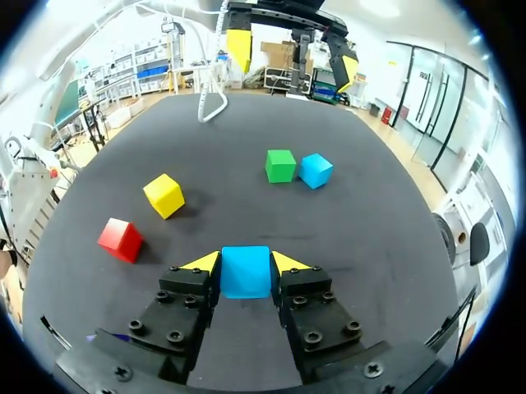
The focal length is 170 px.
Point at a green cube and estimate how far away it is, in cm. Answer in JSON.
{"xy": [280, 166], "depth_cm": 20.1}
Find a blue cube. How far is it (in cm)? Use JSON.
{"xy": [316, 168], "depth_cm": 19.8}
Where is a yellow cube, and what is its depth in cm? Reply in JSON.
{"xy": [163, 192], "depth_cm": 15.4}
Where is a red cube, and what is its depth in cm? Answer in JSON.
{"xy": [119, 238], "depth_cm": 11.4}
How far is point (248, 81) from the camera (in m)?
3.353
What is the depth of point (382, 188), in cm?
22.6
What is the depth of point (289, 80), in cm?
287.4
